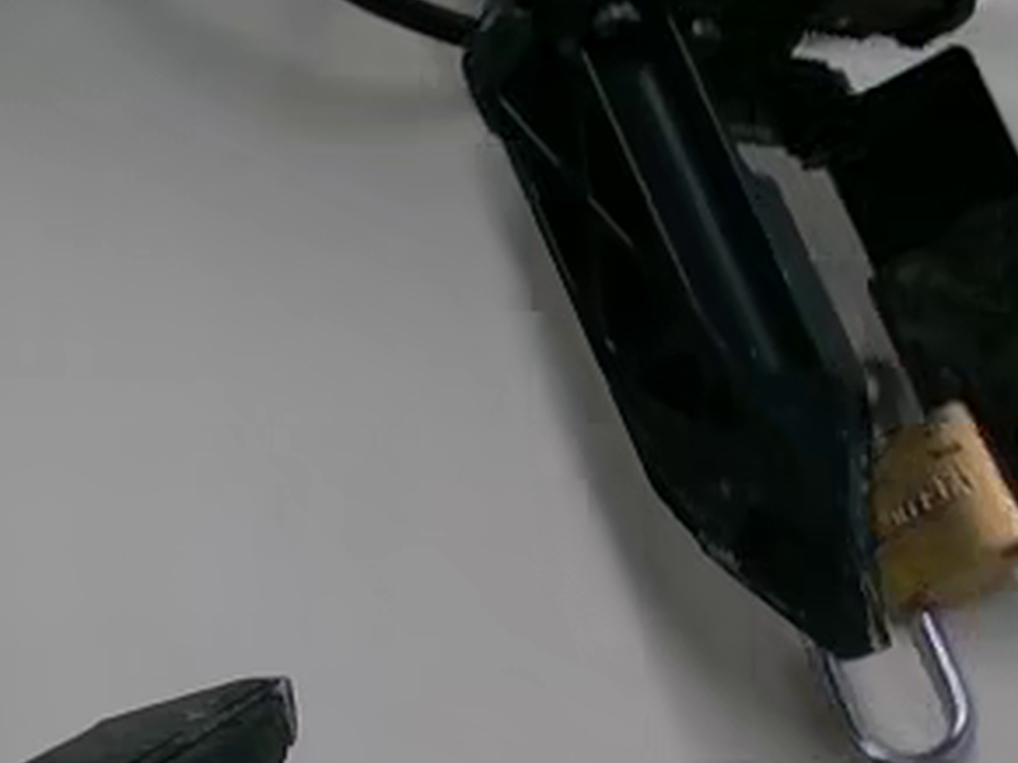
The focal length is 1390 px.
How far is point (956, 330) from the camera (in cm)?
20.2
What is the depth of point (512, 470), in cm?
19.9
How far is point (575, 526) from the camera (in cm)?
19.6
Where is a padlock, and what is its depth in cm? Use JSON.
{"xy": [942, 505], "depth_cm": 18.6}
